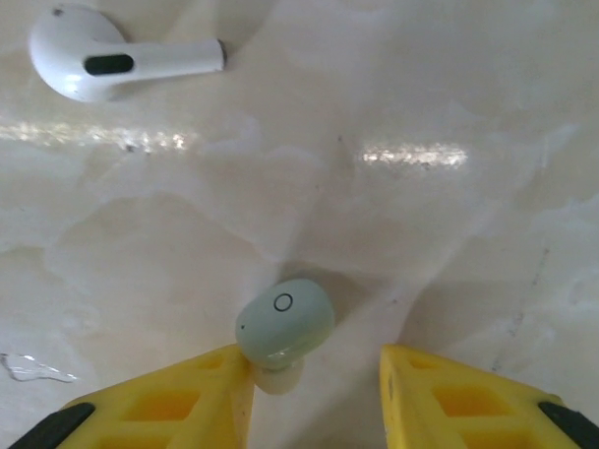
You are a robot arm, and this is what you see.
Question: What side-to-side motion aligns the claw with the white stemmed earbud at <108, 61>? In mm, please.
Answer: 35 millimetres to the left

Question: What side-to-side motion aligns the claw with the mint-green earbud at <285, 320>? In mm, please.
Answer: 7 millimetres to the left

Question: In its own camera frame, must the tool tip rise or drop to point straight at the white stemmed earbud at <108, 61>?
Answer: Up

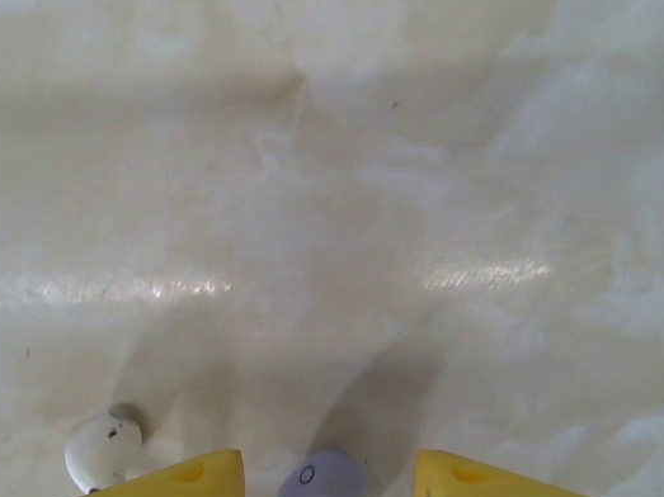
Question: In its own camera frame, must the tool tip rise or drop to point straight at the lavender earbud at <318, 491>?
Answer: Down

